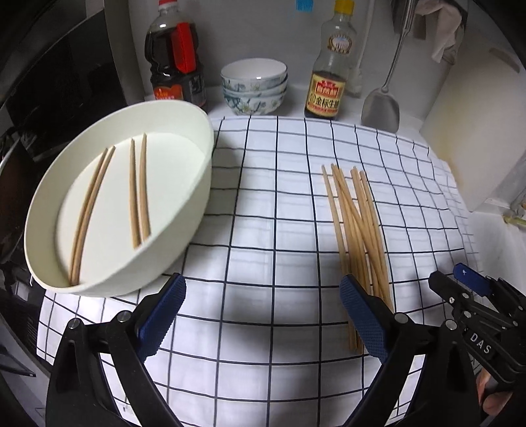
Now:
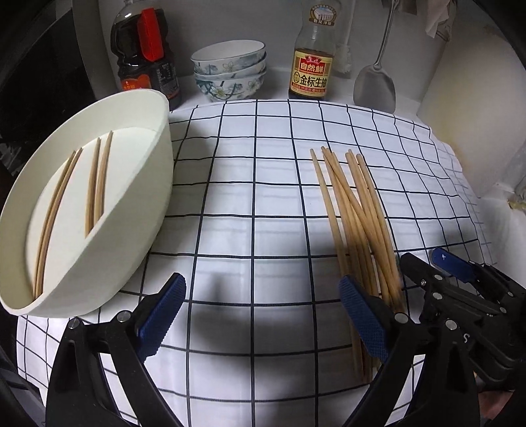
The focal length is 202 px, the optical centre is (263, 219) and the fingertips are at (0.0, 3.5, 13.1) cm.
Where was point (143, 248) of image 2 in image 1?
[189, 239]
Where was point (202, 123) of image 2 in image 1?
[230, 135]
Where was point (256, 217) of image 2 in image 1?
[277, 219]
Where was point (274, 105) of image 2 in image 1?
[292, 123]
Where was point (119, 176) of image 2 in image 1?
[160, 177]
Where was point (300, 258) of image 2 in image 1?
[311, 253]
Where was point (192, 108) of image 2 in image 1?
[220, 120]
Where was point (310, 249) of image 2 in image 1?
[318, 248]
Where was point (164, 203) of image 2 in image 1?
[206, 204]
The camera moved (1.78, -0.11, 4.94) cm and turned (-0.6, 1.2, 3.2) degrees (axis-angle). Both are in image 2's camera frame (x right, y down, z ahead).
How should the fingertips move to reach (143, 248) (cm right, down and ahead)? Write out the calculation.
Same point in image 1: (189, 239)
Lens distortion: too large to triangulate
Depth by eye ≈ 13.7 cm
Right of the camera ≈ -9.3 cm
Down from the camera ≈ 2.2 cm
From the fingertips = (right, down, depth) - fingertips = (-9.3, 2.2, 13.7) - (0.0, 3.5, 13.1) = (-9.3, -1.3, 0.6) cm
If I closed now, would that point be between the fingertips? no
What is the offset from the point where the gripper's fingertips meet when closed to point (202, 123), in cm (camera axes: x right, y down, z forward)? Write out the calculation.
Same point in image 1: (230, 135)
Lens distortion: too large to triangulate
Depth by eye ≈ 24.7 cm
Right of the camera ≈ -8.4 cm
Down from the camera ≈ -13.3 cm
From the fingertips = (right, down, depth) - fingertips = (-8.4, -13.3, 24.7) - (0.0, 3.5, 13.1) = (-8.4, -16.8, 11.6) cm
If I closed now, would that point be between the fingertips? no
